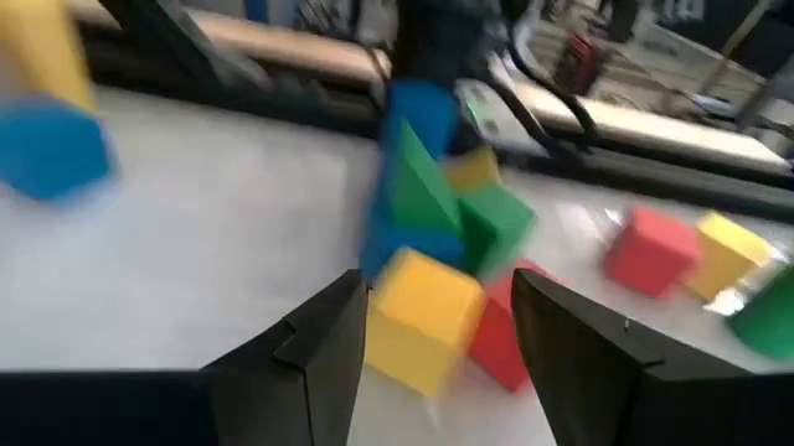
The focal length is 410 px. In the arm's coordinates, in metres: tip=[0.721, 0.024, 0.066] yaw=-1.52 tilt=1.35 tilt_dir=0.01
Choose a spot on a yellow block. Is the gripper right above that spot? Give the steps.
Yellow block: at (40, 43)
Going straight down, the gripper lands at: (416, 345)
Gap right in the image ≈ -0.172 m
Gap up in the image ≈ 0.107 m
Image right, in the arm's axes = (cos(yaw), sin(yaw)) = (cos(-1.52), sin(-1.52)) = (0.051, -0.999)
Image up, in the arm's axes = (-sin(yaw), cos(yaw)) = (0.999, 0.051)
Move = gap right * image right + gap up * image up = -0.172 * (0.051, -0.999) + 0.107 * (0.999, 0.051) = (0.098, 0.177) m
Goal = tip + move = (0.721, 0.024) + (0.098, 0.177) = (0.819, 0.201) m
Distance to move = sqrt(0.098^2 + 0.177^2) = 0.202 m
Lined up (within 0.02 m)? 0.202 >= 0.02, so no
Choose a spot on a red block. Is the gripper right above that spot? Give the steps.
Red block: at (654, 253)
Going straight down, the gripper lands at: (416, 345)
Gap right in the image ≈ 0.118 m
Gap up in the image ≈ 0.072 m
Image right, in the arm's axes = (cos(yaw), sin(yaw)) = (cos(-1.52), sin(-1.52)) = (0.051, -0.999)
Image up, in the arm's axes = (-sin(yaw), cos(yaw)) = (0.999, 0.051)
Move = gap right * image right + gap up * image up = 0.118 * (0.051, -0.999) + 0.072 * (0.999, 0.051) = (0.078, -0.114) m
Goal = tip + move = (0.721, 0.024) + (0.078, -0.114) = (0.799, -0.090) m
Distance to move = sqrt(0.078^2 + (-0.114)^2) = 0.138 m
Lined up (within 0.02 m)? 0.138 >= 0.02, so no
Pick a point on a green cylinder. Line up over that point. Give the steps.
Green cylinder: at (762, 323)
Going straight down, the gripper lands at: (416, 345)
Gap right in the image ≈ 0.167 m
Gap up in the image ≈ 0.048 m
Image right, in the arm's axes = (cos(yaw), sin(yaw)) = (cos(-1.52), sin(-1.52)) = (0.051, -0.999)
Image up, in the arm's axes = (-sin(yaw), cos(yaw)) = (0.999, 0.051)
Move = gap right * image right + gap up * image up = 0.167 * (0.051, -0.999) + 0.048 * (0.999, 0.051) = (0.056, -0.164) m
Goal = tip + move = (0.721, 0.024) + (0.056, -0.164) = (0.777, -0.140) m
Distance to move = sqrt(0.056^2 + (-0.164)^2) = 0.173 m
Already lined up (within 0.02 m)? 0.173 >= 0.02, so no
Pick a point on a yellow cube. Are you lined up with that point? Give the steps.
Yellow cube: at (735, 252)
Going straight down, the gripper lands at: (416, 345)
Gap right in the image ≈ 0.161 m
Gap up in the image ≈ 0.076 m
Image right, in the arm's axes = (cos(yaw), sin(yaw)) = (cos(-1.52), sin(-1.52)) = (0.051, -0.999)
Image up, in the arm's axes = (-sin(yaw), cos(yaw)) = (0.999, 0.051)
Move = gap right * image right + gap up * image up = 0.161 * (0.051, -0.999) + 0.076 * (0.999, 0.051) = (0.084, -0.157) m
Goal = tip + move = (0.721, 0.024) + (0.084, -0.157) = (0.805, -0.133) m
Distance to move = sqrt(0.084^2 + (-0.157)^2) = 0.178 m
Lined up (within 0.02 m)? 0.178 >= 0.02, so no
